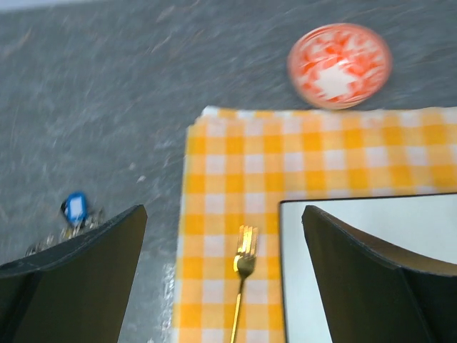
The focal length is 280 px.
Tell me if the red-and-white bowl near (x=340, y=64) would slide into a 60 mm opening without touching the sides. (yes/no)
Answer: no
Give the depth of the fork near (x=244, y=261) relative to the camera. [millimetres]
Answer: roughly 330 mm
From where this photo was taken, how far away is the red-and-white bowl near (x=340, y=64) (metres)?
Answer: roughly 0.370 m
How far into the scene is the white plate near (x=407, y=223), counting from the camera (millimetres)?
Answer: roughly 304 mm
